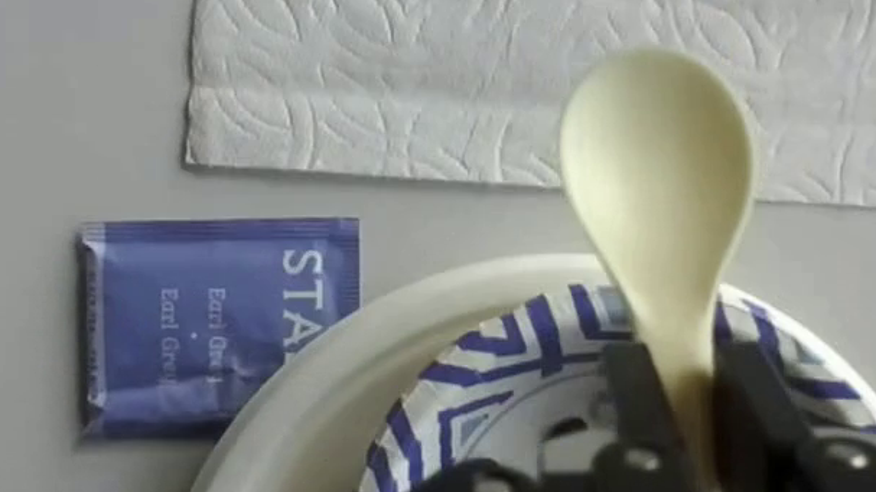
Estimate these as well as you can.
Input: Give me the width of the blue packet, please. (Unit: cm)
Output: That'd be about 6.7cm.
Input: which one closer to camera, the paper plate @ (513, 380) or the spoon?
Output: It looks like the spoon is nearer.
